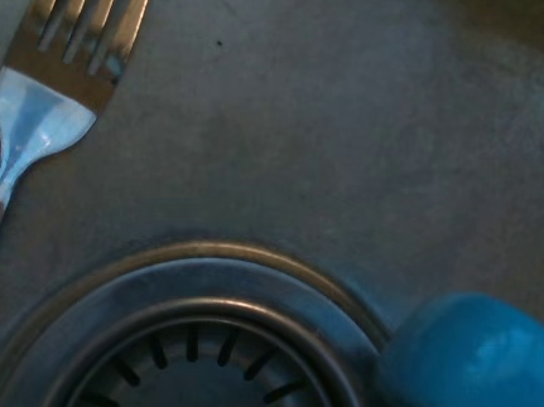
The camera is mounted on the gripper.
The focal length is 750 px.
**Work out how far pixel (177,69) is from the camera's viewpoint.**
about 0.204 meters

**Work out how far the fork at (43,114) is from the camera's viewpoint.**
about 0.196 meters

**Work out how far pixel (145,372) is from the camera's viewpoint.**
about 0.199 meters

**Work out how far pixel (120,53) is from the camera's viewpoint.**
about 0.200 meters

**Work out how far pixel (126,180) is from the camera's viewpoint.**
about 0.200 meters

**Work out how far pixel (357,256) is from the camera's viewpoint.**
about 0.210 meters

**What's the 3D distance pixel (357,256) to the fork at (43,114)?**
about 0.093 meters

